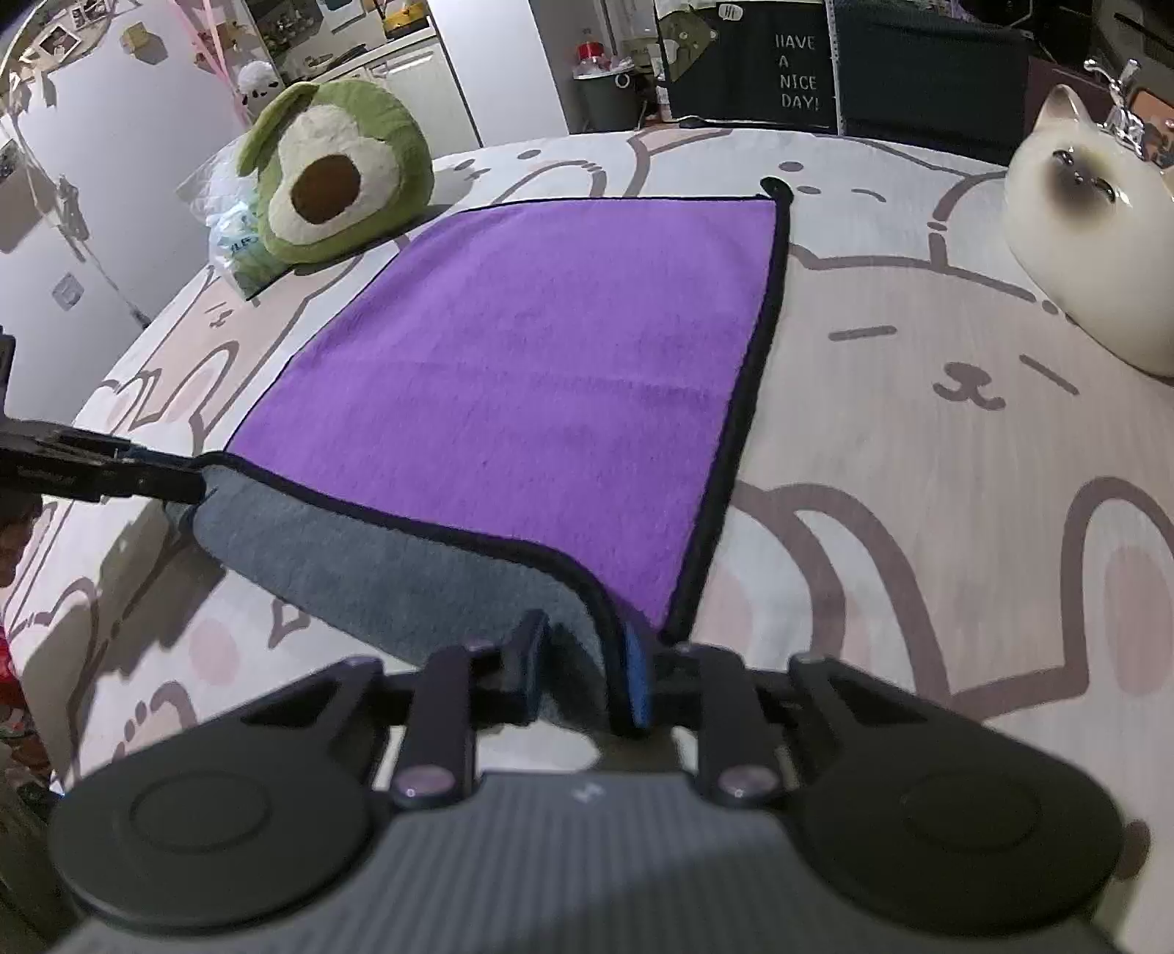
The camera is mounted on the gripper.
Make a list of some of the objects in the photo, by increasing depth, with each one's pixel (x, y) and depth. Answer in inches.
avocado plush toy: [343, 166], 14.7 in
clear plastic bag: [224, 201], 16.1 in
white cabinet: [495, 49], 61.2 in
black trash can: [612, 100], 67.0 in
white cabinet: [420, 75], 68.6 in

